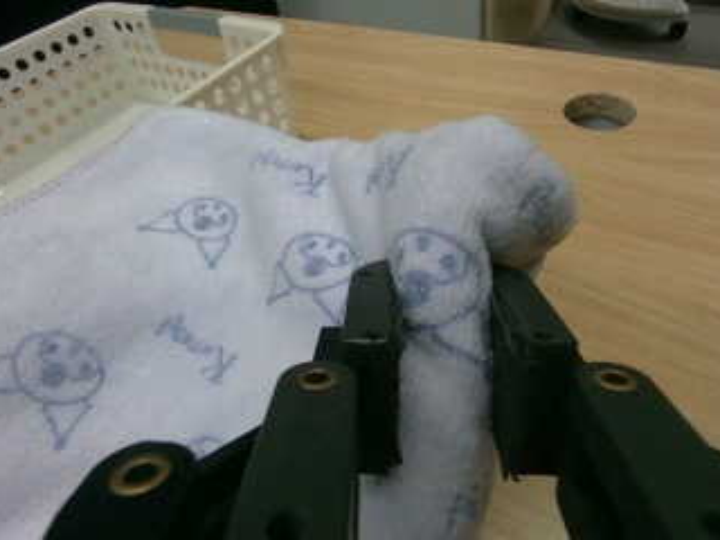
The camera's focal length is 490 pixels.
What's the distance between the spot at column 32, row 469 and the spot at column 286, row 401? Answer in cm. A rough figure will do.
Around 7 centimeters.
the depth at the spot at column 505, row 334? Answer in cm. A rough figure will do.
Around 8 centimeters.
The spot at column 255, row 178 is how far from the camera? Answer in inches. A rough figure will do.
Around 6 inches.
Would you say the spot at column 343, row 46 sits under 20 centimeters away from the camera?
No.
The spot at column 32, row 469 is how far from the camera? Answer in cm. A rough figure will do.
Around 10 centimeters.
